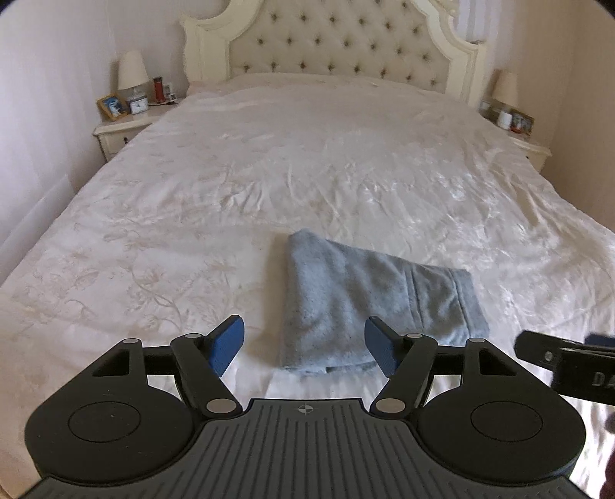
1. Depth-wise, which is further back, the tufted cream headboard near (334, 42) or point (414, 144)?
tufted cream headboard near (334, 42)
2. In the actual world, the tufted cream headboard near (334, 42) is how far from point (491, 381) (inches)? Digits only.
64.0
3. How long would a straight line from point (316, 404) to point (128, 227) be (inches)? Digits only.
22.5
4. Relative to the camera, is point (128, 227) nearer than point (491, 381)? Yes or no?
No
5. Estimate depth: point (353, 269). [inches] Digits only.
16.4
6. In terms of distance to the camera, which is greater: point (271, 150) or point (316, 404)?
point (271, 150)
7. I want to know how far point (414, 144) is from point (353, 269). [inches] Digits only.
25.2
